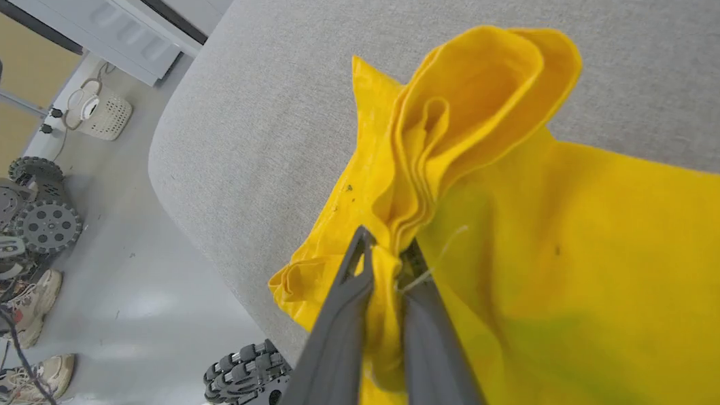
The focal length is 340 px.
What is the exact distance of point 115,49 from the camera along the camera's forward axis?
125.7 centimetres

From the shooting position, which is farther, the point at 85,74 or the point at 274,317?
the point at 85,74

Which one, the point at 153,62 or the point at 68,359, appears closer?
the point at 68,359

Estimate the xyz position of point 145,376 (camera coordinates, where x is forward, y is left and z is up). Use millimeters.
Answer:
(870, 535, -433)

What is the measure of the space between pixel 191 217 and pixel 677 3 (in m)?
0.398

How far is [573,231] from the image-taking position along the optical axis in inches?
5.34

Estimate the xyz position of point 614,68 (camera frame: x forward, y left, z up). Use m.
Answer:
(0.160, -0.132, 0.070)

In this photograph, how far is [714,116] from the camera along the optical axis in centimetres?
13.1

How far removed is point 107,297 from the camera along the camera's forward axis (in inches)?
42.46

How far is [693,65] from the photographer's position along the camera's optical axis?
0.142 metres

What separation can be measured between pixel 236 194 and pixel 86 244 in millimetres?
1336

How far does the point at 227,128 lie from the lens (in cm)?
33.9

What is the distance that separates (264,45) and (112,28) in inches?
49.54

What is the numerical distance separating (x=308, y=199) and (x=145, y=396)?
0.903 metres

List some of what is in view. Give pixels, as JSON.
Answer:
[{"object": "garment", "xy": [618, 273]}]

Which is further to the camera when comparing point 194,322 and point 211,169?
point 194,322

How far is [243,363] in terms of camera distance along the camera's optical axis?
44.3cm

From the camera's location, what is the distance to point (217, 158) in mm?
334
